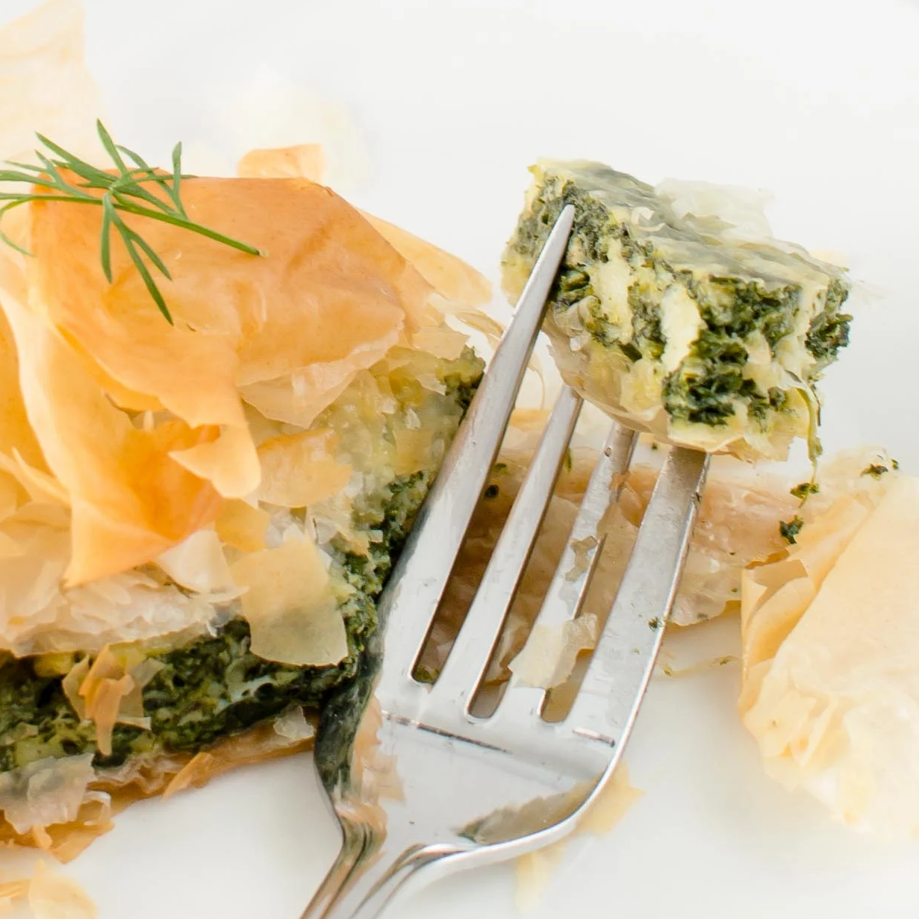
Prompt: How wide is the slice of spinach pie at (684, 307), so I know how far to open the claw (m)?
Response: About 0.042 metres

